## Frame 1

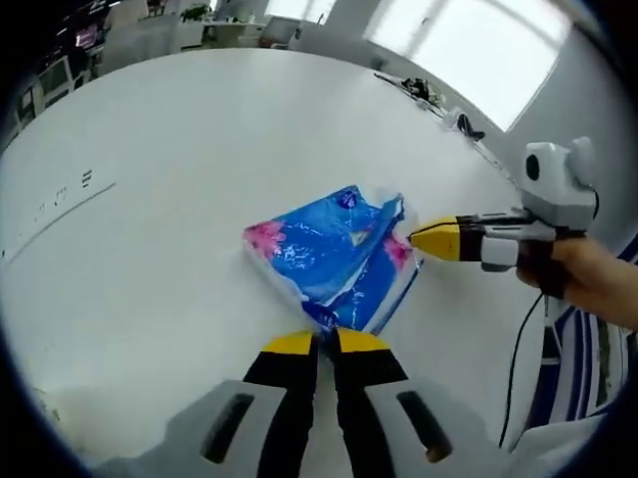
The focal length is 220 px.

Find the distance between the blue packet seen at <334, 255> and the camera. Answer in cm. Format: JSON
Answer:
{"answer_cm": 13.7}
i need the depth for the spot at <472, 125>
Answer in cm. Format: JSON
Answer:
{"answer_cm": 127.9}
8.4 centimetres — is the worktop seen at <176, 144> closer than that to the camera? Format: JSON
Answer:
{"answer": false}
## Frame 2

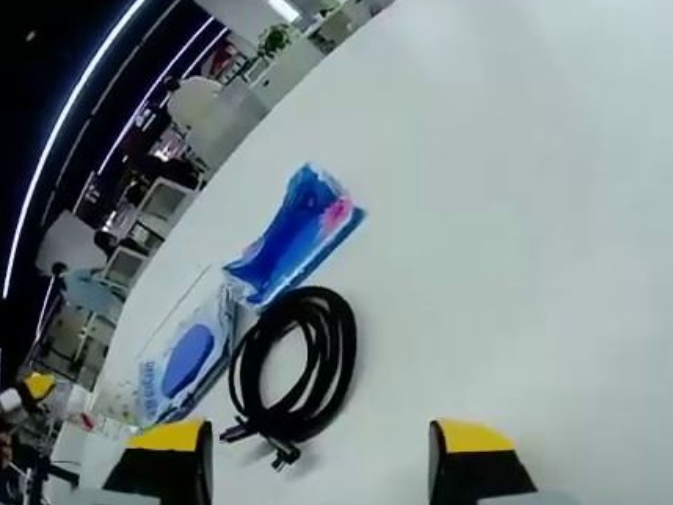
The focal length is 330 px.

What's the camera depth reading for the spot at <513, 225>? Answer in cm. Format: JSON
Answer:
{"answer_cm": 15.6}
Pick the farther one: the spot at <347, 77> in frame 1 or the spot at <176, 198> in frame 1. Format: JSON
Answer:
{"answer": "spot at <347, 77> in frame 1"}
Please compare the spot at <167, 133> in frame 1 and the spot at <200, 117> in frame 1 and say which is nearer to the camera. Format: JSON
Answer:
{"answer": "spot at <167, 133> in frame 1"}
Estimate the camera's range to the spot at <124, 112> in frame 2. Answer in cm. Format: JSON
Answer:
{"answer_cm": 438.0}
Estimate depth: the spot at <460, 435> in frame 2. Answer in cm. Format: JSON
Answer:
{"answer_cm": 8.2}
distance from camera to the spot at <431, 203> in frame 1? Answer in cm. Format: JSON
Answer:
{"answer_cm": 26.2}
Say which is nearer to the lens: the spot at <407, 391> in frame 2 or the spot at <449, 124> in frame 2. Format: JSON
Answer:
{"answer": "spot at <407, 391> in frame 2"}
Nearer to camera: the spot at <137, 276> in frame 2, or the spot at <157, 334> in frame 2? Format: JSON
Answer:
{"answer": "spot at <157, 334> in frame 2"}
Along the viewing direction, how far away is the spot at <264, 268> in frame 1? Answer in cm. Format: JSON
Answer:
{"answer_cm": 13.2}
